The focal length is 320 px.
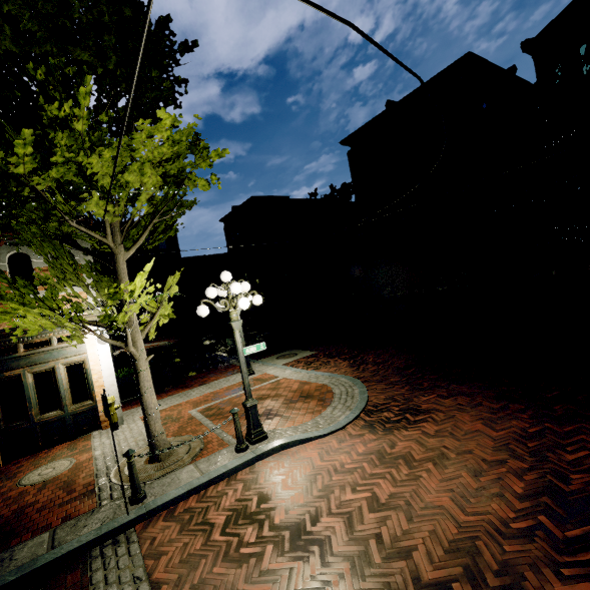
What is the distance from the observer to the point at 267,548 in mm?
4199

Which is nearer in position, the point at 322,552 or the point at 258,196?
the point at 322,552

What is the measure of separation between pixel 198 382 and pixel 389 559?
10.7 m

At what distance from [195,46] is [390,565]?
26.4ft

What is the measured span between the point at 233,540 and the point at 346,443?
274 centimetres

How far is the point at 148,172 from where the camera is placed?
623 centimetres

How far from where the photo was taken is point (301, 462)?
606 cm

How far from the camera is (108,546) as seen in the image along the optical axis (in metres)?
4.83

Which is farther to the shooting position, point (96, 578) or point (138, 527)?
point (138, 527)

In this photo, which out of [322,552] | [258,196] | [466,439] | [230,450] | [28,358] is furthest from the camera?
[258,196]

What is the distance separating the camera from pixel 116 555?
4.62 meters

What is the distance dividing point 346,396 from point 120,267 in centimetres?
641

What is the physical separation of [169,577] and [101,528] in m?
1.73

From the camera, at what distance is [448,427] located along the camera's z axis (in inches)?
249

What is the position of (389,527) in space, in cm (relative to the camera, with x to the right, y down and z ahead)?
(121, 298, 416)

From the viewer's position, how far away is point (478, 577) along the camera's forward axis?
10.8 ft

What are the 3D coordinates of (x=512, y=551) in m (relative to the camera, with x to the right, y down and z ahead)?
(2.37, 2.79, 3.51)

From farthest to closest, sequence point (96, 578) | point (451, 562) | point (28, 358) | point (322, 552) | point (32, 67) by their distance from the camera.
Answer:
1. point (28, 358)
2. point (32, 67)
3. point (96, 578)
4. point (322, 552)
5. point (451, 562)

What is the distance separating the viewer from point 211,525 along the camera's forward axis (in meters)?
4.84

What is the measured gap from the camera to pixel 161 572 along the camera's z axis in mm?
4158

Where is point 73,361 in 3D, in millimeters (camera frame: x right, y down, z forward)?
(-6359, 1891, 9388)

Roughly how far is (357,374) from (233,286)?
19.8 ft

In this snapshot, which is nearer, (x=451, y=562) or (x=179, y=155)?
(x=451, y=562)
